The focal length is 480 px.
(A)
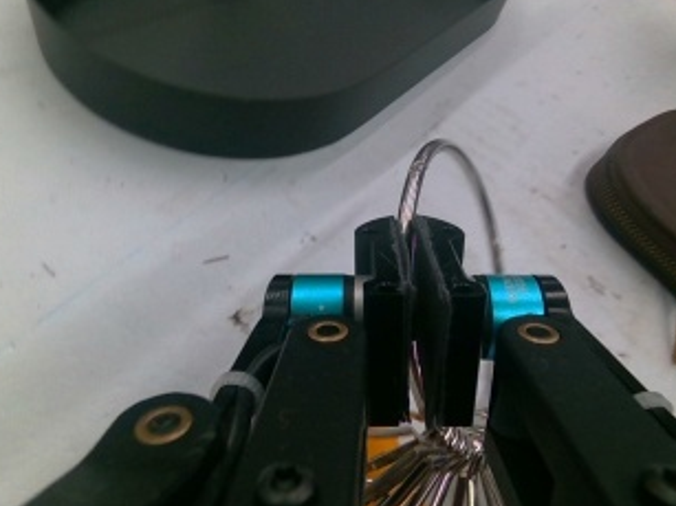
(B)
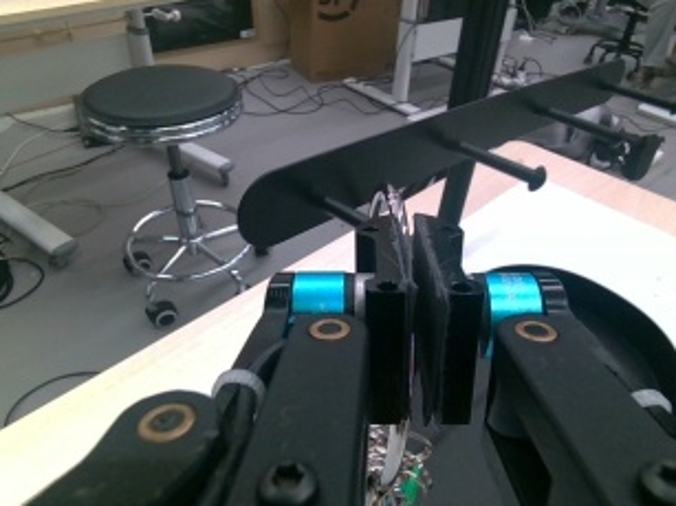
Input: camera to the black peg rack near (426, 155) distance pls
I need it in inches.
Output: ~7.1 inches.
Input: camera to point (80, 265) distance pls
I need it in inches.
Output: ~52.5 inches.
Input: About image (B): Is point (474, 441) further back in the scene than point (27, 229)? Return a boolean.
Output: False
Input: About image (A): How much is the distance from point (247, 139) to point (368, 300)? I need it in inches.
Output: ~4.5 inches.
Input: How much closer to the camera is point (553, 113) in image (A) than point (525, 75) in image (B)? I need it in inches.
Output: 91.4 inches.
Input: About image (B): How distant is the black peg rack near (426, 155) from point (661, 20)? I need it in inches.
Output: ~122.2 inches.
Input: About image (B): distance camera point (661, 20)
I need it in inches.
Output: ~97.0 inches.
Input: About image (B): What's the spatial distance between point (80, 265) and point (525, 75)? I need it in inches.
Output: ~93.1 inches.
